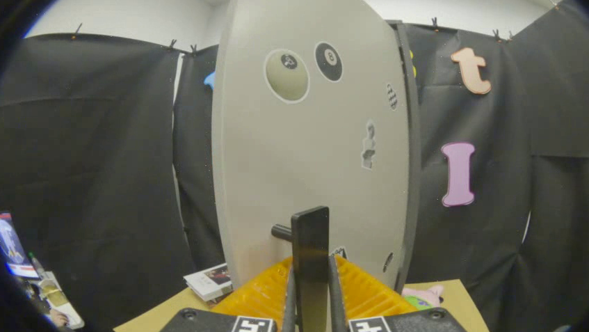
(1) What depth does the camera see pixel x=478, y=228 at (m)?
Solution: 0.716 m
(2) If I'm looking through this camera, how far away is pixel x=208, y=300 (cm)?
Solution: 62.0 cm
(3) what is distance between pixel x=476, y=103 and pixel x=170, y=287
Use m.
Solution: 1.815 m
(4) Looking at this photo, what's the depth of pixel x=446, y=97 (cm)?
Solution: 76.9 cm
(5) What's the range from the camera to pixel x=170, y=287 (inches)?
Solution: 36.4 in
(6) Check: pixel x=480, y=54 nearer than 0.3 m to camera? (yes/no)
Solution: No
